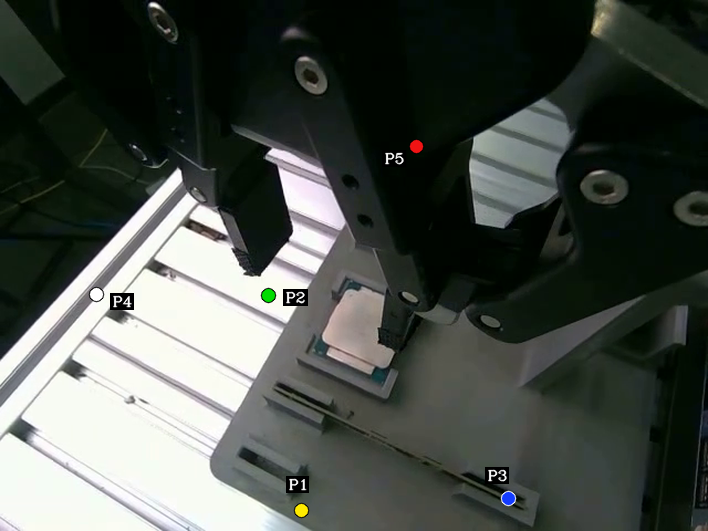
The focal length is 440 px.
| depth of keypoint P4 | 28.8 cm |
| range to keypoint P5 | 7.8 cm |
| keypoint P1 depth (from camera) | 22.4 cm |
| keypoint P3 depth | 21.0 cm |
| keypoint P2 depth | 29.0 cm |
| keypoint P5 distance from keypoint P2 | 22.6 cm |
